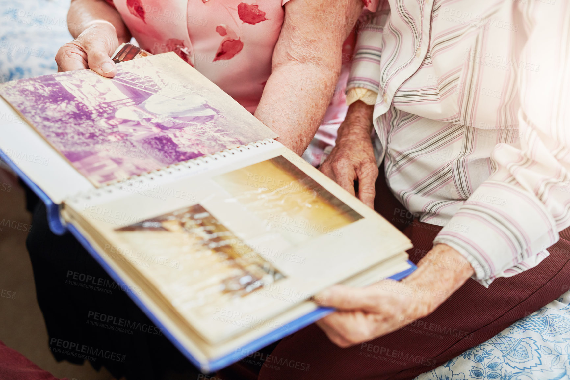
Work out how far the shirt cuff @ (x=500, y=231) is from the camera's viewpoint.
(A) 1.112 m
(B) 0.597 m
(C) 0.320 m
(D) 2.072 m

B

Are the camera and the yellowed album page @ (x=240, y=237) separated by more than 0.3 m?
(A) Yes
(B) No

A

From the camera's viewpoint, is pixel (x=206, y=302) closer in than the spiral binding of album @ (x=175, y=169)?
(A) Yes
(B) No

A

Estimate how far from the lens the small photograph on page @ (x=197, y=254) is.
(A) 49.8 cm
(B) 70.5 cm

A

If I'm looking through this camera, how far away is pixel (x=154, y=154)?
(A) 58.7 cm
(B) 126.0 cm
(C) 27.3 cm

A

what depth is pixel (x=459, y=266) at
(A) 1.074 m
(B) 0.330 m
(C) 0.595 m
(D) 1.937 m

C

